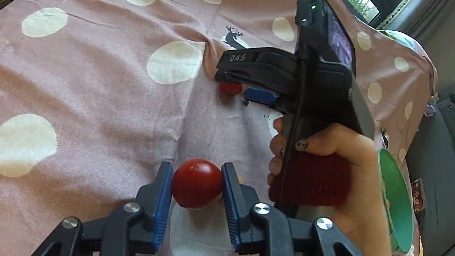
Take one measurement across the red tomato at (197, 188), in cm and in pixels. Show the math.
Actual size ≈ 2.9 cm
Endpoints: (197, 158), (197, 209)
Size in pixels = 209 − 158 = 51 px
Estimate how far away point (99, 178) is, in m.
0.130
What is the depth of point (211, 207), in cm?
17.7
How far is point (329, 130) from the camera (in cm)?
11.2
